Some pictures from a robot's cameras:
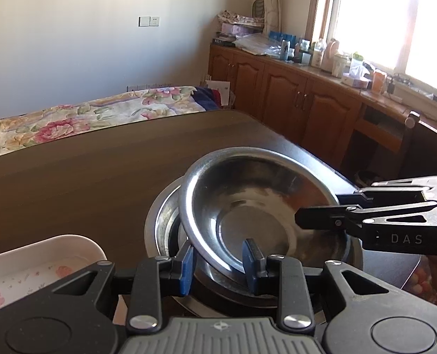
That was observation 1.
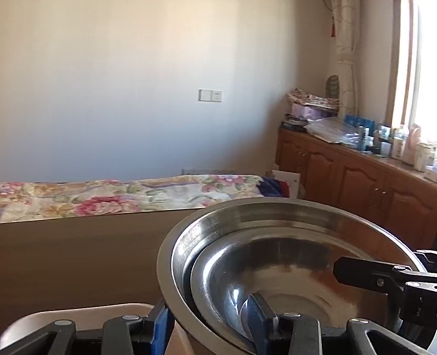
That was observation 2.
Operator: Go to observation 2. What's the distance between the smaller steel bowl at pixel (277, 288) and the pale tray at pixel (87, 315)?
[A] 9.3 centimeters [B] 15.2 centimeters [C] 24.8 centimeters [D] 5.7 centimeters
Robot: [B]
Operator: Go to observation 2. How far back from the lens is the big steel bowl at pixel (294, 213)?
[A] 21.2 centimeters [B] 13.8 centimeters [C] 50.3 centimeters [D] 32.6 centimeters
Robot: [A]
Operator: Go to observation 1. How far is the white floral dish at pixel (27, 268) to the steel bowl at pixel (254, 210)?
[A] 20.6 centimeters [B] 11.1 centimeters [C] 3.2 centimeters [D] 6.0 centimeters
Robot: [A]
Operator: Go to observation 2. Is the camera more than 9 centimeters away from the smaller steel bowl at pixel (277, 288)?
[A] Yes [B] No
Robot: [A]
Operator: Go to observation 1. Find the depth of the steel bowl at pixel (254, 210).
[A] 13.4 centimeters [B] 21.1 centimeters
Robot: [B]
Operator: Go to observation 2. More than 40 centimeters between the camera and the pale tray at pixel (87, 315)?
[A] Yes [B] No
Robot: [B]
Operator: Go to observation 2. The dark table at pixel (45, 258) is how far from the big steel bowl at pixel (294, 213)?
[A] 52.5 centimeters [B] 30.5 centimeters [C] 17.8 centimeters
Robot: [B]
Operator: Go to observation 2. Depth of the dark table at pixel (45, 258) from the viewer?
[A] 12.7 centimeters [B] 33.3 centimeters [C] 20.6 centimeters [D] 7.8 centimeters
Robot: [B]
